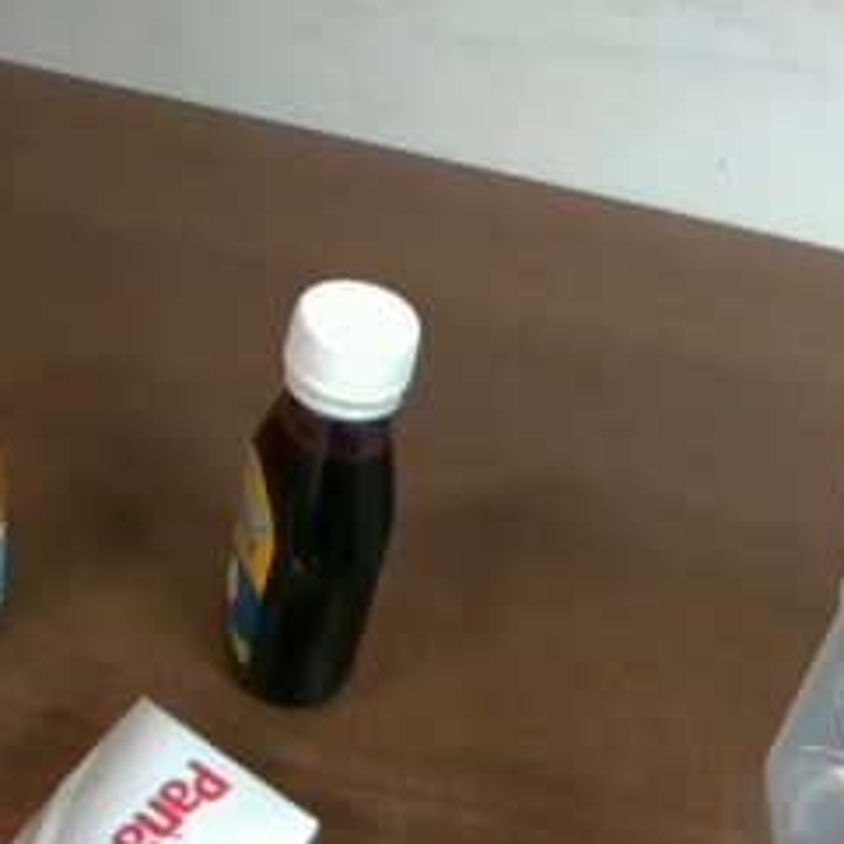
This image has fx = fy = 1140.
viewer distance to the white toothpaste box (m) = 0.23
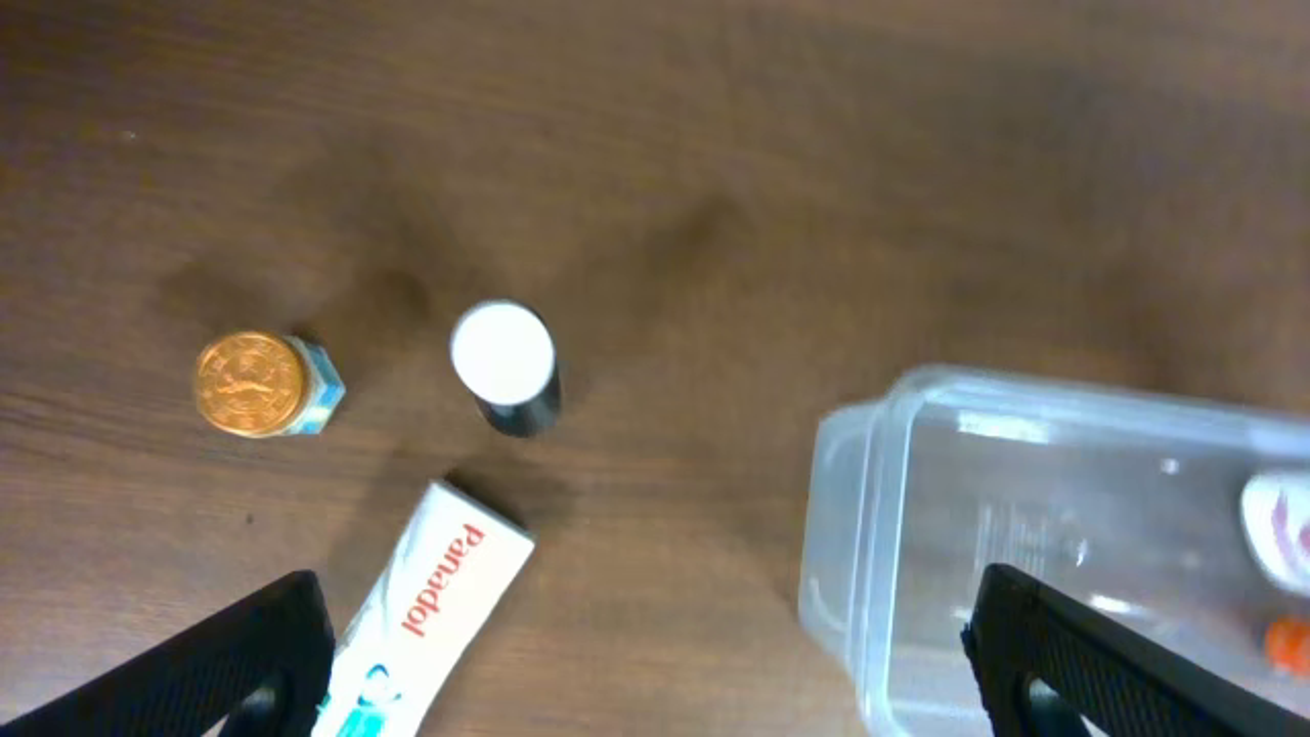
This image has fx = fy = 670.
viewer distance to the white toothpaste box (m) = 0.27
